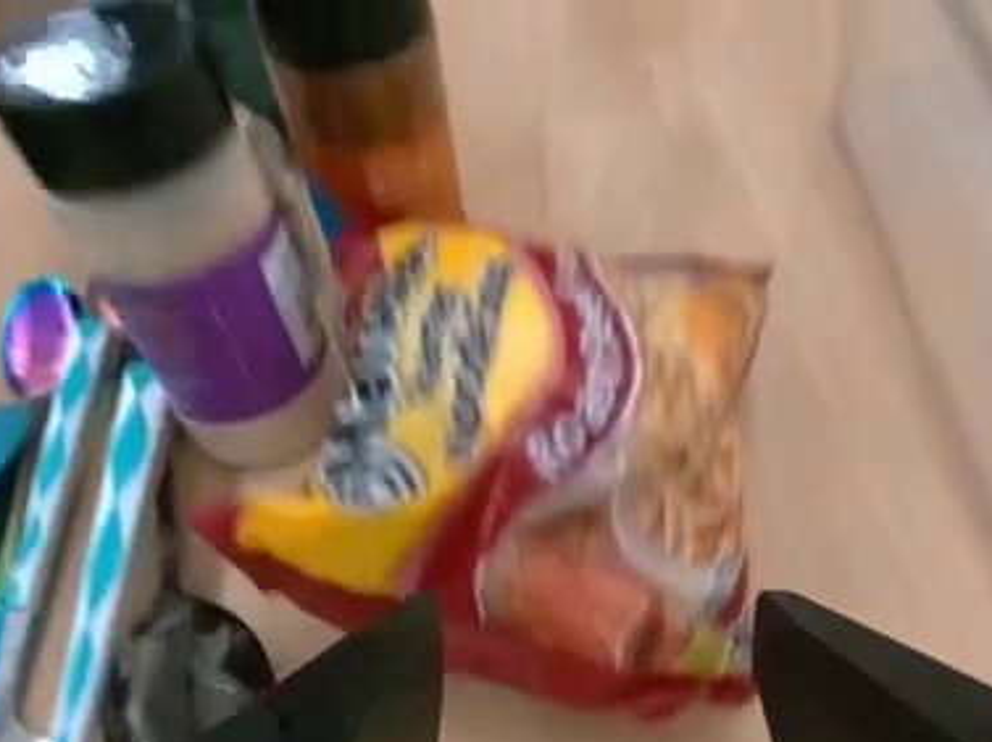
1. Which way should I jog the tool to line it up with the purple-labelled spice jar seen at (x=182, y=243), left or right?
left
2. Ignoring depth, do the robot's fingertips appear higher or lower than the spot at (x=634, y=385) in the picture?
lower
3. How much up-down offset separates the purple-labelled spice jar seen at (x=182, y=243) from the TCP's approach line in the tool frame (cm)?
up by 3.9
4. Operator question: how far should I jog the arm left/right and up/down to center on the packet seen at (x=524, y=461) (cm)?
left by 0.9 and up by 0.1
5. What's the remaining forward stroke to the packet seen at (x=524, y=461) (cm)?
5.9
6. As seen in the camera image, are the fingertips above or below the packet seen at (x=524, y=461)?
below
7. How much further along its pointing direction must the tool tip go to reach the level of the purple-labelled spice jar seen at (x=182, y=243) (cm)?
9.3
